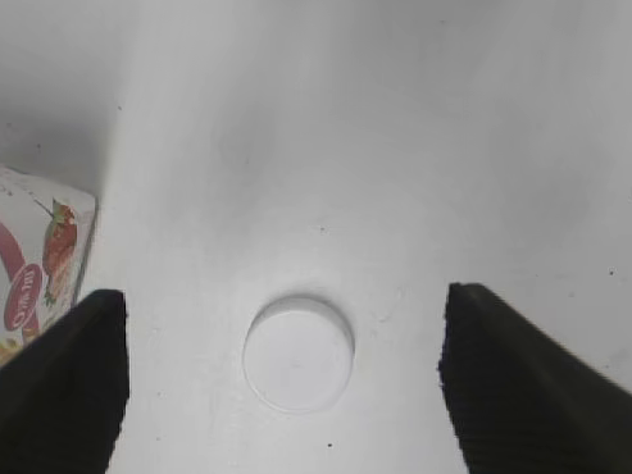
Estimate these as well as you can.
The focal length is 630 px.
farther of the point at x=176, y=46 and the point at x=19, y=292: the point at x=176, y=46
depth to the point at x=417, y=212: 0.219 m
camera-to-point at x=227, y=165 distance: 0.219 m
